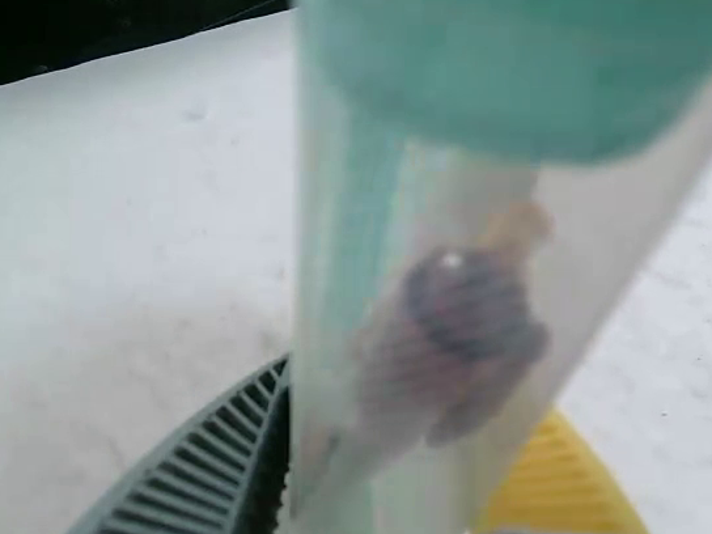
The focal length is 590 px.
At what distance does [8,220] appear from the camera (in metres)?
0.31

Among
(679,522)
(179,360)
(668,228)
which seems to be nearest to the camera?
(679,522)

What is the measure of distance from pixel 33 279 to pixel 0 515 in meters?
0.11

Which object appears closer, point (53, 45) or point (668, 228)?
point (668, 228)

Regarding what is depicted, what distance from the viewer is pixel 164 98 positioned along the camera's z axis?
0.38 m

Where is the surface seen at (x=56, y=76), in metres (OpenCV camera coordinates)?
(-0.208, -0.132, 0.405)

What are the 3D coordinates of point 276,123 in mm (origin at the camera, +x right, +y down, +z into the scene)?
(-49, -89, 364)

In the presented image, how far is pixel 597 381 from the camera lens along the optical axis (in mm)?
243

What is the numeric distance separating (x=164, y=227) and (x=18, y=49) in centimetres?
36.3

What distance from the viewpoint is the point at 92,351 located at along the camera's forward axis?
0.26 meters

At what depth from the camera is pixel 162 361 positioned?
25.2 cm

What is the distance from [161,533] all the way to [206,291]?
0.20 meters

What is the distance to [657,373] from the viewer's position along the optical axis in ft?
0.81

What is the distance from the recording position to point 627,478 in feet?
0.71

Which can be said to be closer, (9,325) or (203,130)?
(9,325)

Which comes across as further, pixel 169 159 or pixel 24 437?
pixel 169 159

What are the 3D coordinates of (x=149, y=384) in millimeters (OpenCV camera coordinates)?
(-86, 49, 245)

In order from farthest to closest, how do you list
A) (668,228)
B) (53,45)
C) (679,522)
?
1. (53,45)
2. (668,228)
3. (679,522)

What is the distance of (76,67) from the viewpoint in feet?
1.35

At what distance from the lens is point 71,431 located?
0.760 ft

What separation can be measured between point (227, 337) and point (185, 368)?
2.2 centimetres

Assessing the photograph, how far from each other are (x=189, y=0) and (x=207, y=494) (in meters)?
0.58
